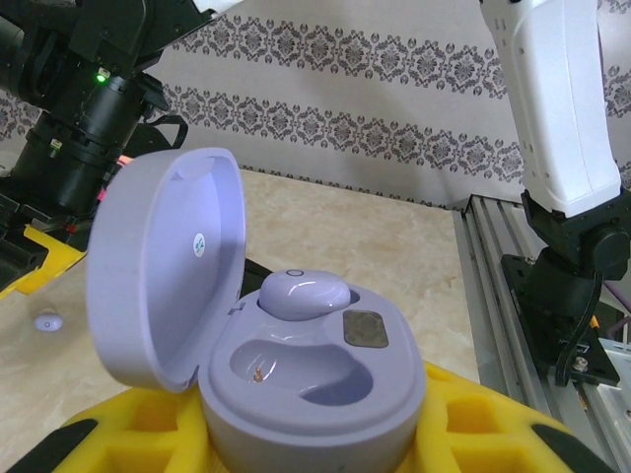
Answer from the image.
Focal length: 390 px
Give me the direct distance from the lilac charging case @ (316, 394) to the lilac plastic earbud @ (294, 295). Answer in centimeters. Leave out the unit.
2.2

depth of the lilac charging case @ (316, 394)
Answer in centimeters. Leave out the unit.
6.8

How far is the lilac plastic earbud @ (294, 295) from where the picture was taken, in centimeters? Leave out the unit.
8.4

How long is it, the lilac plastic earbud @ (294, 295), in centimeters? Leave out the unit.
2.1

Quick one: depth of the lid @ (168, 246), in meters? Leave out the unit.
0.075

